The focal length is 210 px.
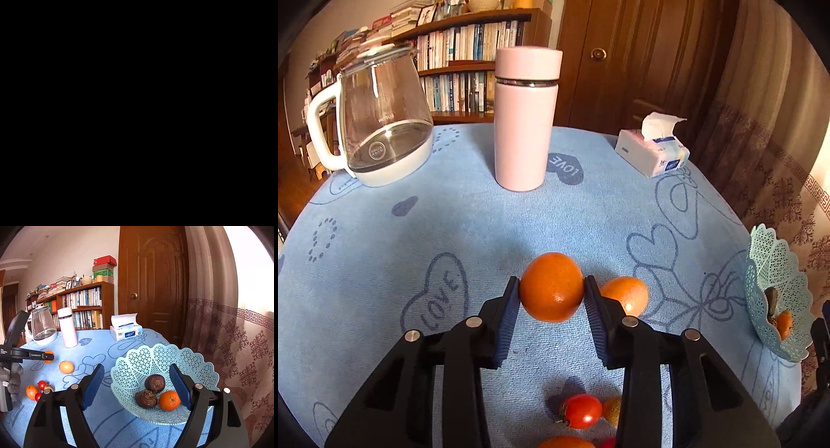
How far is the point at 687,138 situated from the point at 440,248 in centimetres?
122.0

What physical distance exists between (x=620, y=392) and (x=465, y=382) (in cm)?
12.9

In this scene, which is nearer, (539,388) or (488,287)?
(539,388)

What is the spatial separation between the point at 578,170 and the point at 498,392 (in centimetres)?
27.3

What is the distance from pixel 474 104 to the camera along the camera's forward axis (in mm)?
860

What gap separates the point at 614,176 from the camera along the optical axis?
29.4 cm

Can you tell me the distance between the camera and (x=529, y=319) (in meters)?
0.149

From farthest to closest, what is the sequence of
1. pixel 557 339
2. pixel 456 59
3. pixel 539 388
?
pixel 456 59
pixel 557 339
pixel 539 388

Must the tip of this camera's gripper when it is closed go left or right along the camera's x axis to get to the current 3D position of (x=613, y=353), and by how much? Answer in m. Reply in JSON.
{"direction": "right", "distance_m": 0.022}

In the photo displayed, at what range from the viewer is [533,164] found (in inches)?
8.85

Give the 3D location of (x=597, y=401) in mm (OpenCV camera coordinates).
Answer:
(29, 111, 99)

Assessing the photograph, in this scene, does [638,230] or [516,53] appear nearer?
[516,53]

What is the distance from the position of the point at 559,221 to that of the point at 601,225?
4.5 cm

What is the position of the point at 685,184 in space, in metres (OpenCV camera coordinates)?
(0.242, -0.077, 0.323)

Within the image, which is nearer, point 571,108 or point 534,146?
point 534,146

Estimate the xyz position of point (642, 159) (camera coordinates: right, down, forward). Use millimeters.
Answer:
(148, -112, 313)

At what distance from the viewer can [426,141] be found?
24.2 cm

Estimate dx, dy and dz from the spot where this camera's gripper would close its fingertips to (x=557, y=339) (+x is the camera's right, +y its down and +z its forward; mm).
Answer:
(5, 49, 11)

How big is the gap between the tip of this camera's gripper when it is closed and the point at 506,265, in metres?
0.061

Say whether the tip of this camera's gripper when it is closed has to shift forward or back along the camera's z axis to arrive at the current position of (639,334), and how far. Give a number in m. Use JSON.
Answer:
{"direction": "back", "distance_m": 0.065}

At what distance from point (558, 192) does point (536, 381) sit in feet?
0.655

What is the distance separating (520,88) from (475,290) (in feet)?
0.577

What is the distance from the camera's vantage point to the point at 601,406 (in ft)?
0.322

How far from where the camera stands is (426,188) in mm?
223

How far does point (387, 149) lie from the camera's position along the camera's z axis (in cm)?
18.9

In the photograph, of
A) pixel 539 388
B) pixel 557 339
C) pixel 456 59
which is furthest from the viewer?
pixel 456 59

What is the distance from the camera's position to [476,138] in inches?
12.44
